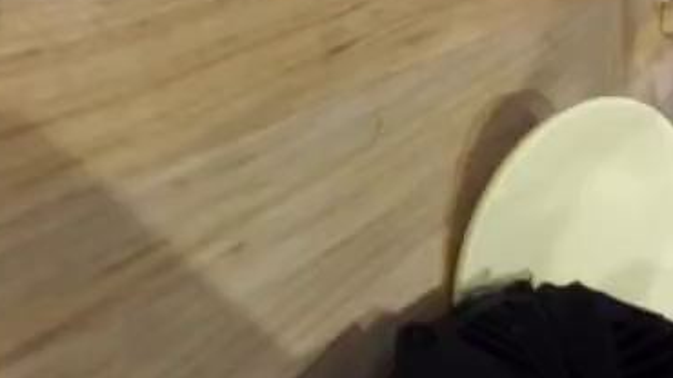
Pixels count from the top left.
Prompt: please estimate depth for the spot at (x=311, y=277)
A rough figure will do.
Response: 14 centimetres

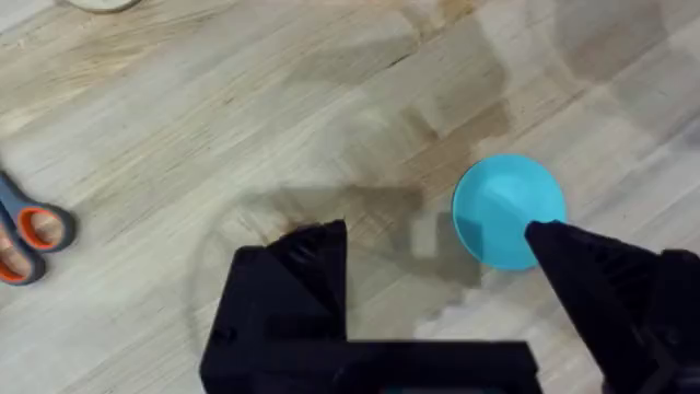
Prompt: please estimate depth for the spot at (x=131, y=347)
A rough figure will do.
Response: 37 centimetres

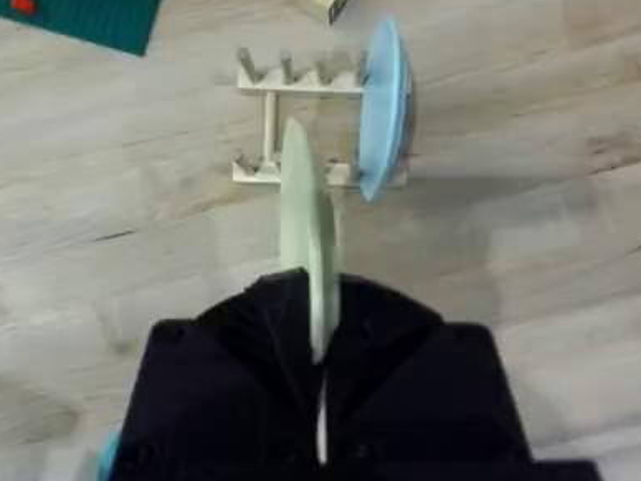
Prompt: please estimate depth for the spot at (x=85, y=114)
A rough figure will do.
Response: 46 centimetres

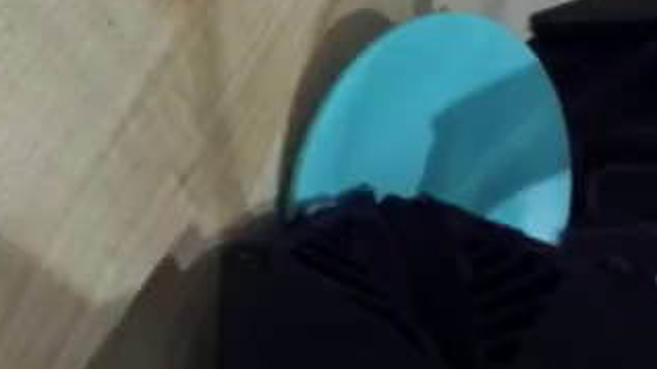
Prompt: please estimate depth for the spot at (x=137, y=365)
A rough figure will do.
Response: 15 centimetres

